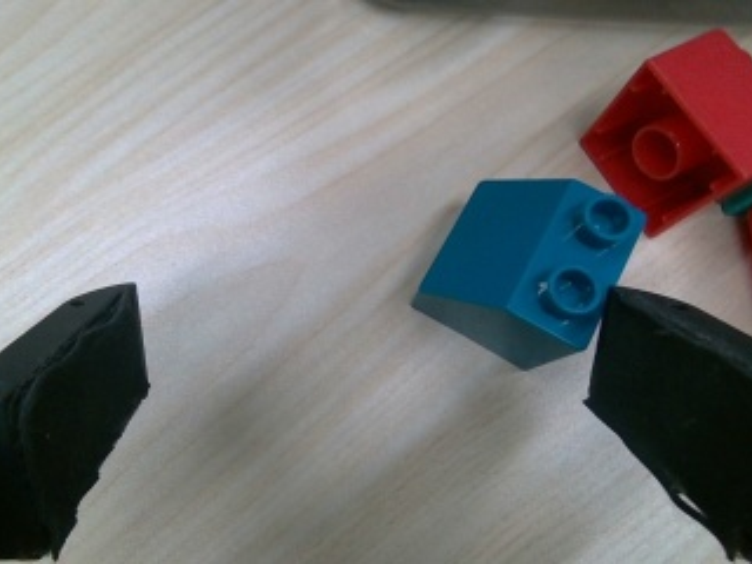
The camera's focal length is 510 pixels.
The blue brick at pixel (534,252) less wide than 13 millimetres?
1) Yes 2) No
Answer: 2
what depth is the blue brick at pixel (534,252) at
1) 166 millimetres 2) 98 millimetres
Answer: 2
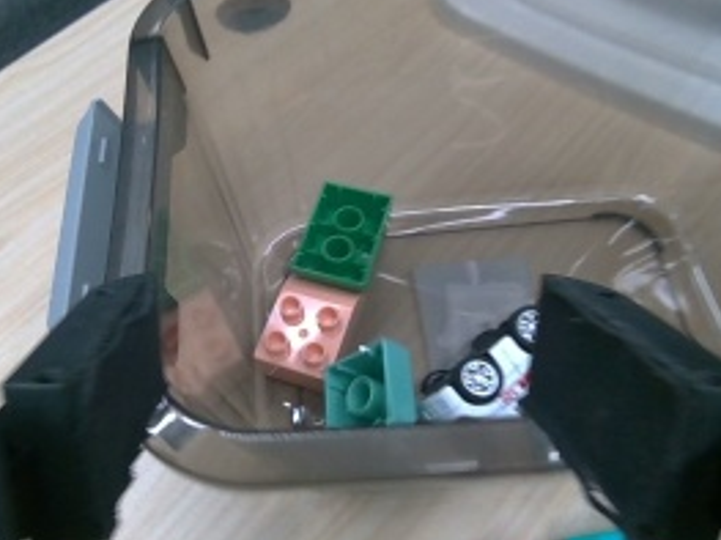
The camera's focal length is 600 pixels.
The green toy block at pixel (333,259) less wide than 10 millimetres?
1) No 2) Yes
Answer: 1
what depth is the toy car at pixel (475,390) at
1) 434 millimetres 2) 92 millimetres 3) 200 millimetres
Answer: 3
